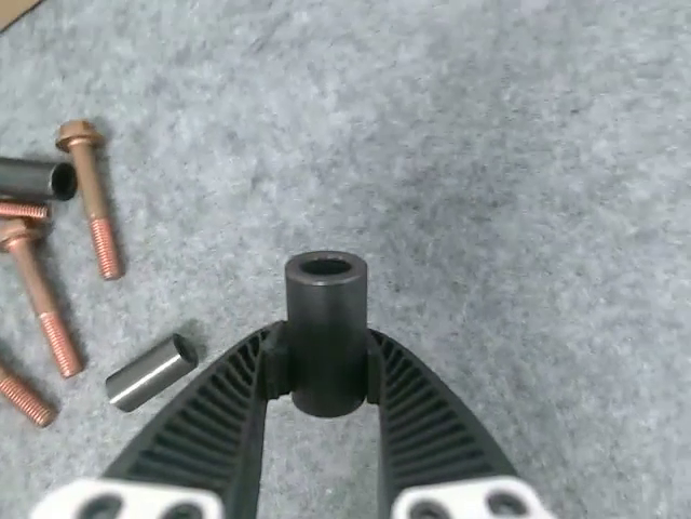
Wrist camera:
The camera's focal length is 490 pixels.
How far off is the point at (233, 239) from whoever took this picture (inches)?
8.8

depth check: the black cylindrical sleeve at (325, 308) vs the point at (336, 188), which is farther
point at (336, 188)

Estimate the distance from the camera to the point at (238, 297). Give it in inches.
8.6

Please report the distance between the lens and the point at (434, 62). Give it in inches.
9.0

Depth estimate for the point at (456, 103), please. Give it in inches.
8.9

